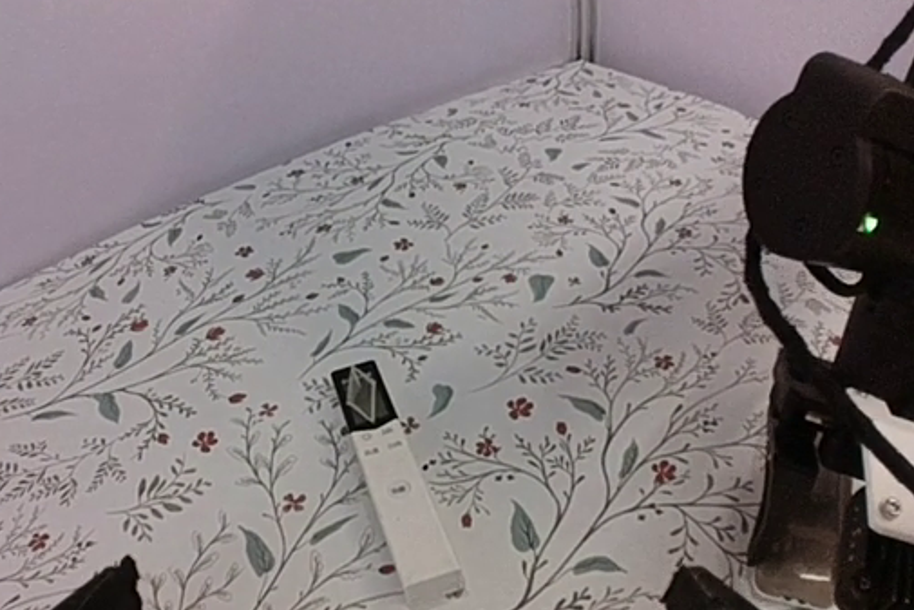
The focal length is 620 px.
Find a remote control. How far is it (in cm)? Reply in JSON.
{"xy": [429, 569], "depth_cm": 26.6}
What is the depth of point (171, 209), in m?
0.632
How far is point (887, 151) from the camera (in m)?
0.148
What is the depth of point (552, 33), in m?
0.852
